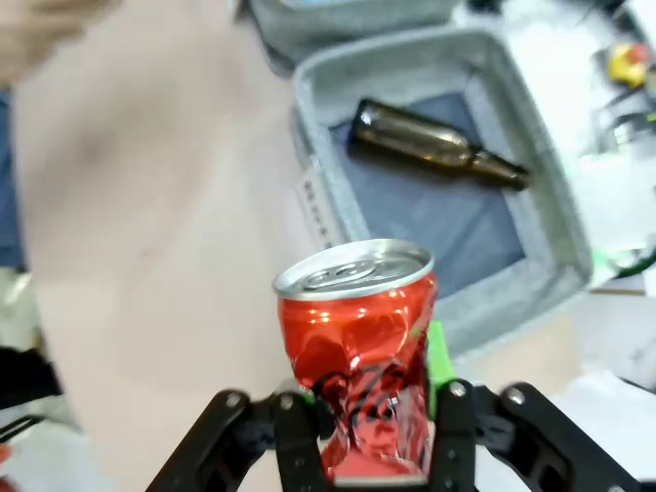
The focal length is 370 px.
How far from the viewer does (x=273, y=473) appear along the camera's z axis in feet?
1.16

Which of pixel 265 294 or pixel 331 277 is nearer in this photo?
pixel 331 277

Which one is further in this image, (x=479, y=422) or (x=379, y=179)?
(x=379, y=179)

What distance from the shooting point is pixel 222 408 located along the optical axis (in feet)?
0.33

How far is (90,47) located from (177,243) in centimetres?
30.3

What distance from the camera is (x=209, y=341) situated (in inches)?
14.08

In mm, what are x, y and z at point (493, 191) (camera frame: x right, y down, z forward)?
(181, -66, 376)

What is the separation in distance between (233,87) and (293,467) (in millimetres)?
388

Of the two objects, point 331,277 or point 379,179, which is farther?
point 379,179

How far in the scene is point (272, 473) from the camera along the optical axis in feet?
1.16

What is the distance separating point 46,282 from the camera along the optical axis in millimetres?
347

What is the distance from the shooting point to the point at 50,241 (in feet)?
1.15

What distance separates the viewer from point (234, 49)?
376 millimetres

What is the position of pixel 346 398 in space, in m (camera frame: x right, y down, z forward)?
(0.006, 0.044, 0.106)

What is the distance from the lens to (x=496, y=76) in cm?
33.7

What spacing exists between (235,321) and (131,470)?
0.774 feet

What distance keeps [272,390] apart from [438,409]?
295 mm

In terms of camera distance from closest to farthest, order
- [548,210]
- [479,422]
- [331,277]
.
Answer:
1. [479,422]
2. [331,277]
3. [548,210]

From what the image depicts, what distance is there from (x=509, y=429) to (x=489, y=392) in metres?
0.01

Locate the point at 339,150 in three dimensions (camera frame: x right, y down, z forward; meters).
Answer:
(0.012, -0.103, 0.366)

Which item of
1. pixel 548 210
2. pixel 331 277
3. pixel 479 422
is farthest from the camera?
pixel 548 210

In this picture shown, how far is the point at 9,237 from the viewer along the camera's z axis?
349 mm

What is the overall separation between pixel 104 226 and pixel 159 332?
0.434 feet
